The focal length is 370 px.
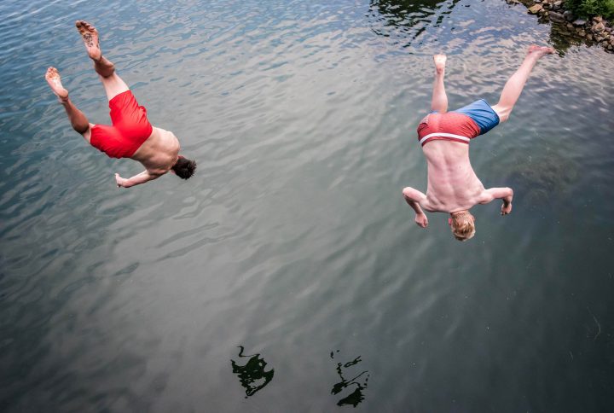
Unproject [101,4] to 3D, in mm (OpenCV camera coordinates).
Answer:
(-9371, -9177, 16922)

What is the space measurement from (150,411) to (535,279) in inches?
254

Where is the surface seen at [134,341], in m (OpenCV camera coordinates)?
(-2.79, 2.18, 6.01)

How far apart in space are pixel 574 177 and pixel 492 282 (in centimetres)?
369

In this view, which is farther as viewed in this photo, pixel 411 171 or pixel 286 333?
pixel 411 171

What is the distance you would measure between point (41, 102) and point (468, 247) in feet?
40.7

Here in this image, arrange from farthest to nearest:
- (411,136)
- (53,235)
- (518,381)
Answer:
(411,136) > (53,235) > (518,381)

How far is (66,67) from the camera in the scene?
1263 cm

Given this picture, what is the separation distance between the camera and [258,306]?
6.33 metres

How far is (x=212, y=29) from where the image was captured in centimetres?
1402

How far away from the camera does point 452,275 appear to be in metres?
6.54

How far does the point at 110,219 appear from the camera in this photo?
778 cm

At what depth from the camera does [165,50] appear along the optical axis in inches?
508

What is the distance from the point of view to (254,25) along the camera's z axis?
14.1 m

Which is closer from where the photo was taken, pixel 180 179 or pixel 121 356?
pixel 121 356

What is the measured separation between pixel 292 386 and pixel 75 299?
13.6ft

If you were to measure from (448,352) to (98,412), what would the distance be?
5.18 metres

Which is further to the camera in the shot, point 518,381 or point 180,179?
point 180,179

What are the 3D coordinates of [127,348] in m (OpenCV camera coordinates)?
(-2.86, 2.26, 5.93)

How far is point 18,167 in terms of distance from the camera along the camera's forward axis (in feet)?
29.8

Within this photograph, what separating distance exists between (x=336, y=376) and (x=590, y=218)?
5.87m

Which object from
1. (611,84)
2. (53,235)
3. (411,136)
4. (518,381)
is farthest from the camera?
(611,84)

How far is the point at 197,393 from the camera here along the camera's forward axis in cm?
543
